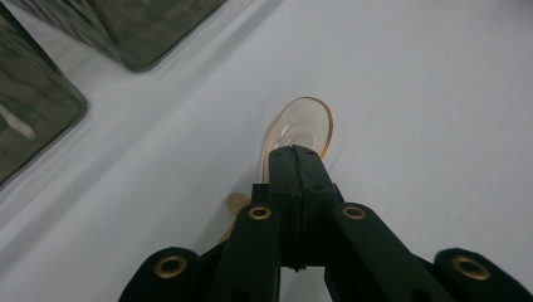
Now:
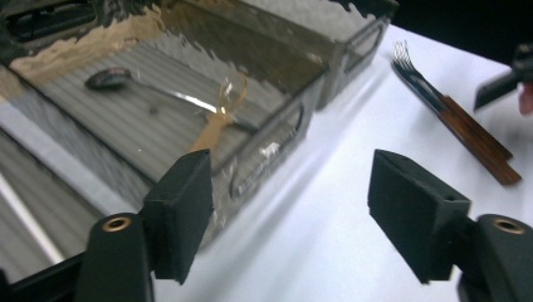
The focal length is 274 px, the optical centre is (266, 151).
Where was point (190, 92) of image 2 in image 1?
out of view
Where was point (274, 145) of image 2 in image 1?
out of view
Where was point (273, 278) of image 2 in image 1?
[236, 93]
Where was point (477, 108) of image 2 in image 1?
out of view
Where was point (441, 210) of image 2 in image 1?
on the gripper
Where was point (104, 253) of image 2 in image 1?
on the gripper
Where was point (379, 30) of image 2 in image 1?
out of view
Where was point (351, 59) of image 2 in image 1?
out of view
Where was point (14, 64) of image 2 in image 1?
out of view
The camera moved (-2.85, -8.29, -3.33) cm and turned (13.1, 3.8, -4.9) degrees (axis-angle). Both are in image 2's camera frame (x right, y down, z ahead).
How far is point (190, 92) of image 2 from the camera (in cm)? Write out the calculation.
Same point in image 1: out of view, so can't triangulate
Estimated depth: about 28.3 cm
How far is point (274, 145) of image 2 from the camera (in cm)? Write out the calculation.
Same point in image 1: out of view, so can't triangulate
Estimated depth: about 20.3 cm
